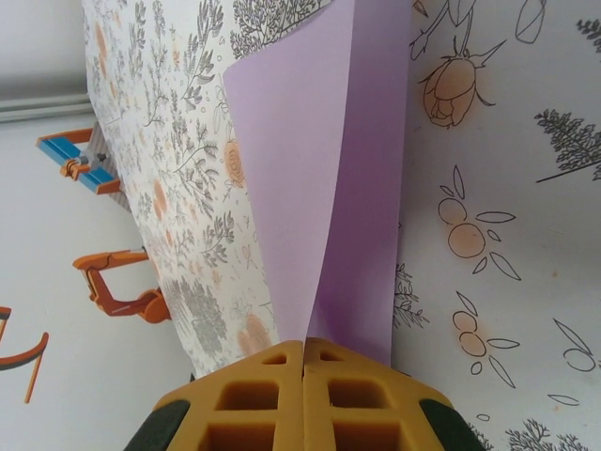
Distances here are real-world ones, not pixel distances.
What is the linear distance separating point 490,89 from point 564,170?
2.7 cm

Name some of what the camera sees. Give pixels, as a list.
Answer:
- paper [329,188]

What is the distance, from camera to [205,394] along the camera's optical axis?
0.066 meters

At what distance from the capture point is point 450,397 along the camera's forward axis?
139 millimetres

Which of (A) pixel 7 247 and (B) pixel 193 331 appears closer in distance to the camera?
(B) pixel 193 331

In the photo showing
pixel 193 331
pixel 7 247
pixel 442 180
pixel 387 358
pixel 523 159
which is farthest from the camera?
pixel 7 247

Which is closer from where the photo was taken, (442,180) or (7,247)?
(442,180)

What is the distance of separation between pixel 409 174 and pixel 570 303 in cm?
5.8

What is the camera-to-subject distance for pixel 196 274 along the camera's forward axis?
0.392m

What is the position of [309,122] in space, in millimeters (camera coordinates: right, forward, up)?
(3, 154, 43)

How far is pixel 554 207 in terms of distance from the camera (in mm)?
91

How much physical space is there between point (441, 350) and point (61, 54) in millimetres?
732

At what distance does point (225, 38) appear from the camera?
7.80 inches

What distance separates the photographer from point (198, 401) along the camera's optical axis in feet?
0.209

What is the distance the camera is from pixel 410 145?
121 mm

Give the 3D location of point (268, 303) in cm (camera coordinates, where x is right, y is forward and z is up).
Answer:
(-2.3, 25.7, -5.4)

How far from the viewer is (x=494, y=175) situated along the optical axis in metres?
0.101
